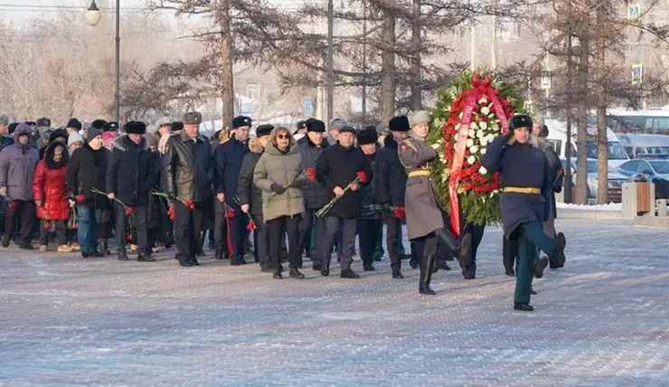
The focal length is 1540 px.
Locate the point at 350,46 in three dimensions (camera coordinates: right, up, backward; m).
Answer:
(0.41, 3.83, -40.09)

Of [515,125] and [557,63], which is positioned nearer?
[515,125]

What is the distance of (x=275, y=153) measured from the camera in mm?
17500

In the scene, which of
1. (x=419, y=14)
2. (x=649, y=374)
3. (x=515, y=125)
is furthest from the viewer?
(x=419, y=14)

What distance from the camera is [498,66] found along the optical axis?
4322 centimetres

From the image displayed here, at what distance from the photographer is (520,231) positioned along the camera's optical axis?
46.8 feet

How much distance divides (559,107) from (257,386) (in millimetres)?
32929

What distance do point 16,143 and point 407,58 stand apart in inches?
731

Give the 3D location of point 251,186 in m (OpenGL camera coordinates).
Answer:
(-0.98, 0.08, -18.23)

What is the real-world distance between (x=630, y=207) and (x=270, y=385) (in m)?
25.0

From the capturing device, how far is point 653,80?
41938 millimetres

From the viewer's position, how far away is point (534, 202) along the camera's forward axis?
14.3 m

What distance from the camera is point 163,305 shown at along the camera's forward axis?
14445mm

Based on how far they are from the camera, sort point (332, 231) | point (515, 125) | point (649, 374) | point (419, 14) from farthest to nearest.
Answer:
point (419, 14), point (332, 231), point (515, 125), point (649, 374)

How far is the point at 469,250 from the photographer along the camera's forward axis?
17.1 meters

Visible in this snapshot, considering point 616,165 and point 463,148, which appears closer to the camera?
point 463,148

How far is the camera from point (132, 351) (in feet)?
36.9

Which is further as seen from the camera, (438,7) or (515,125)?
(438,7)

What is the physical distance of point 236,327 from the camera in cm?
1270

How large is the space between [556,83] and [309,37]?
787cm

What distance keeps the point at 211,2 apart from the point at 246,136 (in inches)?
698

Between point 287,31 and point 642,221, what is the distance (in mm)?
11138

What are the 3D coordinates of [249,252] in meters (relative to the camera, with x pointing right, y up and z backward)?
(-1.14, -0.79, -20.52)
